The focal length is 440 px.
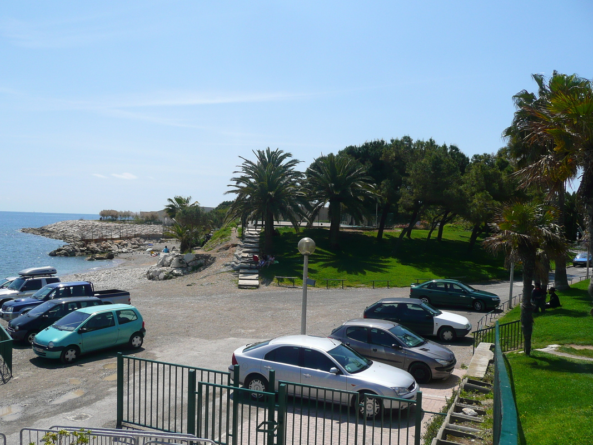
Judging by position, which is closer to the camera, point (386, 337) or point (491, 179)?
point (386, 337)

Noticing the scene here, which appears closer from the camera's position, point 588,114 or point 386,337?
point 588,114

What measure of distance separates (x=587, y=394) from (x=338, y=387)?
5.05 m

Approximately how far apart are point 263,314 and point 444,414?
1429cm

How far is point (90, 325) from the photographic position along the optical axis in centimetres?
1359

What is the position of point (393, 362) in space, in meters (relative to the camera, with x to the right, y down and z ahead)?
(2.61, 3.76, 11.90)

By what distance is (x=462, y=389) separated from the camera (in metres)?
9.31

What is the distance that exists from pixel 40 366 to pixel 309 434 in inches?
354

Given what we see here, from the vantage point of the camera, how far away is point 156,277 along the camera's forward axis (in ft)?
122

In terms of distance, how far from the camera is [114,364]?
1291cm

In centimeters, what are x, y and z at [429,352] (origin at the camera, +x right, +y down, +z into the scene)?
(352, 345, 1173)

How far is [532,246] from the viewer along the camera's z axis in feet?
43.6

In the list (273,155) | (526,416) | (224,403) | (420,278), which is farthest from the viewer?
(273,155)

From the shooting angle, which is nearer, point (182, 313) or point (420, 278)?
point (182, 313)

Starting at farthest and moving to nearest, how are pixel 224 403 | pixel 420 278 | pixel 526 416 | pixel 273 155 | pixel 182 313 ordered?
pixel 273 155, pixel 420 278, pixel 182 313, pixel 224 403, pixel 526 416

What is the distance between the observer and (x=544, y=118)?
31.4 ft

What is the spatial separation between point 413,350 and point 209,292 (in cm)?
1837

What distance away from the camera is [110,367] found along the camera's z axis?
12589mm

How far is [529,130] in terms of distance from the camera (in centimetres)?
2242

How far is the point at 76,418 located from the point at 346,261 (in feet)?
95.1

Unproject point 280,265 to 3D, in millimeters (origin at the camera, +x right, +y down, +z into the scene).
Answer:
(-1244, 3292, 33636)

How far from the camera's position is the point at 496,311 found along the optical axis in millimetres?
21766

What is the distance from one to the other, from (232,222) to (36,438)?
5134 cm
